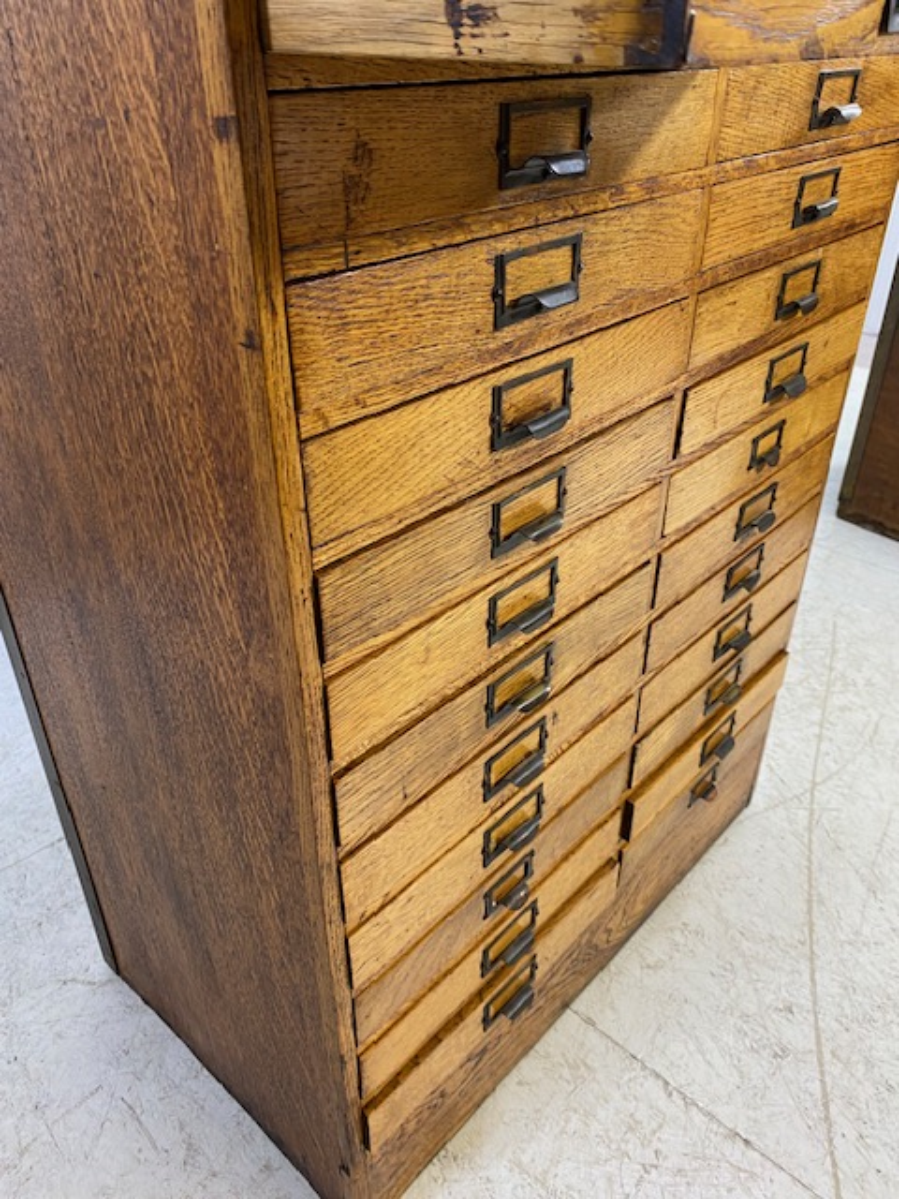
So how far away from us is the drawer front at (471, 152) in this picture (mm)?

Roughly 853 millimetres

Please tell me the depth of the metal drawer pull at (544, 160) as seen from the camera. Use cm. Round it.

Roughly 88 centimetres

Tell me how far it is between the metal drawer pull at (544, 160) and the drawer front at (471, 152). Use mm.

Roughly 56 millimetres

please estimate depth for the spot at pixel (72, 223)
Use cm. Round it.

Roughly 87 centimetres

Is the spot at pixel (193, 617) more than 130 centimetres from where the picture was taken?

No

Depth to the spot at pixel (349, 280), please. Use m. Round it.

Roughly 0.82 metres

